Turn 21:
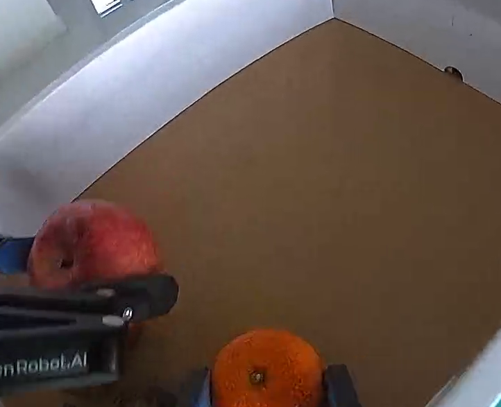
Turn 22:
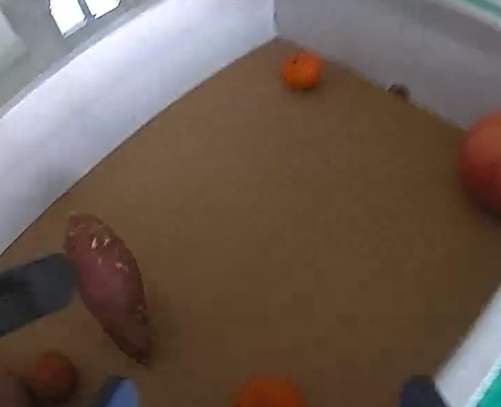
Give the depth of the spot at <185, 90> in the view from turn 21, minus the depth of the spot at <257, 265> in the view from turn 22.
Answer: 0.099 m
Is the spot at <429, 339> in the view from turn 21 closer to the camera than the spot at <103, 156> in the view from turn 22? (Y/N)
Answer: Y
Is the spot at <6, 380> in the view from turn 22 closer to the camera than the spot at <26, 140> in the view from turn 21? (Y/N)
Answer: Y
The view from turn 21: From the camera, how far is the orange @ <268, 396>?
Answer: 0.103 m
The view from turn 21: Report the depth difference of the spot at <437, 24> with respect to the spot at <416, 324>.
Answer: 0.070 m
